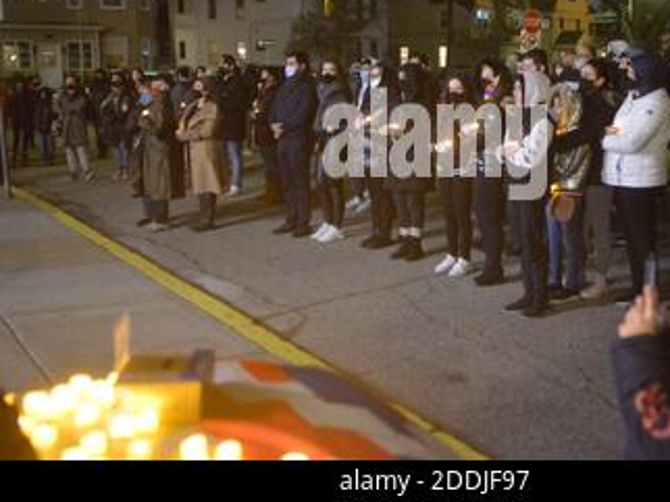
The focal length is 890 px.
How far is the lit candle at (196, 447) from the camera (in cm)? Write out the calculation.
Edge pixels: (178, 448), (209, 448)
Actual span ≈ 8.9 cm
Span in the image = 209 - 178 = 31 px
Depth = focal length × actual span / span in the image = 890 × 8.9 / 31 = 255.5 cm
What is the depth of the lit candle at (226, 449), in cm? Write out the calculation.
Edge pixels: (214, 450), (243, 450)
Actual span ≈ 8.1 cm
Span in the image = 243 - 214 = 29 px
Depth = focal length × actual span / span in the image = 890 × 8.1 / 29 = 248.6 cm
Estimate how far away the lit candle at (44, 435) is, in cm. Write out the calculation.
Edge pixels: (28, 435), (58, 435)
Actual span ≈ 8.9 cm
Span in the image = 58 - 28 = 30 px
Depth = focal length × actual span / span in the image = 890 × 8.9 / 30 = 264.0 cm
